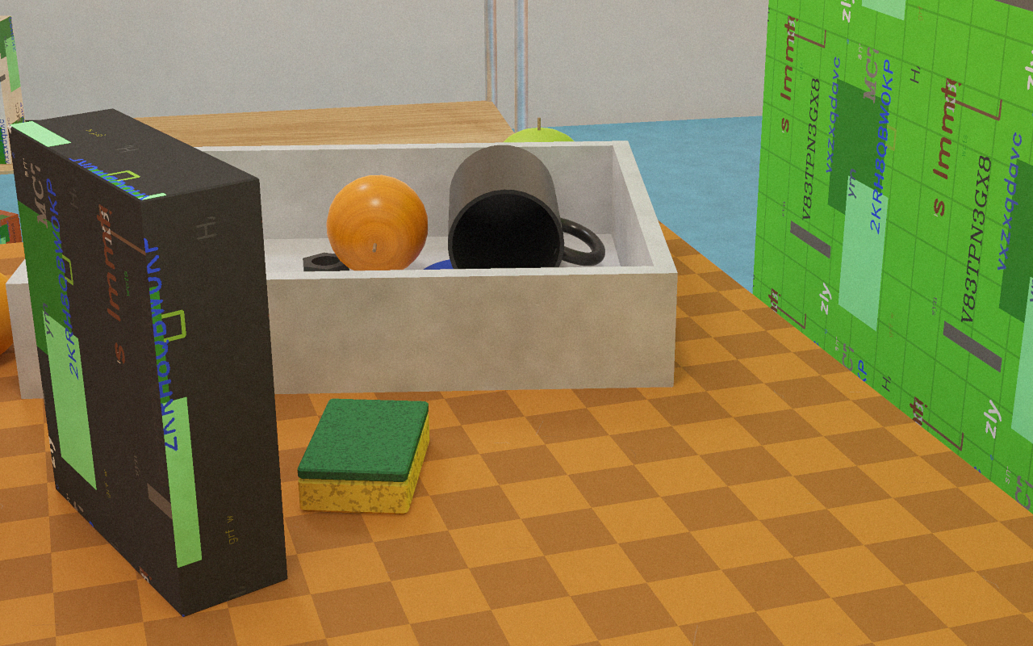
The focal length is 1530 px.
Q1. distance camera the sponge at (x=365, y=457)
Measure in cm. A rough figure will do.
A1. 81 centimeters

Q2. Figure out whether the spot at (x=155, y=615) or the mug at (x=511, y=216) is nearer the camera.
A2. The spot at (x=155, y=615)

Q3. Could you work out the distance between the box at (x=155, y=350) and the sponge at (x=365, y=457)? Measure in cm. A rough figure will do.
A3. 17 centimeters

